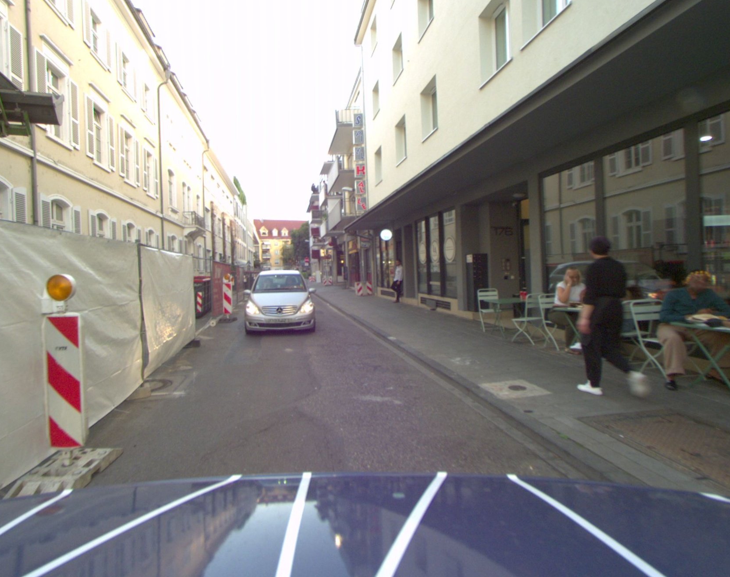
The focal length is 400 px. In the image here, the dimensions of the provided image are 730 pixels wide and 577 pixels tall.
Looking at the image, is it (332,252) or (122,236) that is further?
(332,252)

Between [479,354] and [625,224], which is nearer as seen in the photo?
[479,354]

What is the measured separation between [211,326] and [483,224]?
8.24 metres

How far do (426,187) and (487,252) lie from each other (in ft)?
8.31

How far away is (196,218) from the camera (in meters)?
25.6

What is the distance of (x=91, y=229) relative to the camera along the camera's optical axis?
41.4 ft

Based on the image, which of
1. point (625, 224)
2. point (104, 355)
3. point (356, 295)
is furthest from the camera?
point (356, 295)

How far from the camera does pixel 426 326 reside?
35.8ft

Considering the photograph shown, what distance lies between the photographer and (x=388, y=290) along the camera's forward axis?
19.3m

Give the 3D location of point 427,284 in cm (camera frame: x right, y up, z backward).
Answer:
(199, 13, -1400)

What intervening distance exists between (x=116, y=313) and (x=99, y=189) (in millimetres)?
12038

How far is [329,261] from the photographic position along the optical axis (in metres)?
43.7

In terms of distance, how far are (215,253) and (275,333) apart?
102 feet

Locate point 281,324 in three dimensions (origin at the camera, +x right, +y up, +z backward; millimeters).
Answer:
(-1991, -841, -9135)

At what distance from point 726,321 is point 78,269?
21.7 ft

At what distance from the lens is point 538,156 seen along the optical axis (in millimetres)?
7767

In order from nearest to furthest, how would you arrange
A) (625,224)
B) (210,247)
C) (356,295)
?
(625,224) → (356,295) → (210,247)

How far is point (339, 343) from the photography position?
30.1 ft

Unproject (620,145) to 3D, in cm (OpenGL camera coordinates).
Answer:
(353, 203, -615)

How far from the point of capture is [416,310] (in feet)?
47.5

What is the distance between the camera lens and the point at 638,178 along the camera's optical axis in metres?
9.06

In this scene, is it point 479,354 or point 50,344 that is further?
point 479,354

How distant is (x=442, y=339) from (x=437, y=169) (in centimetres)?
364
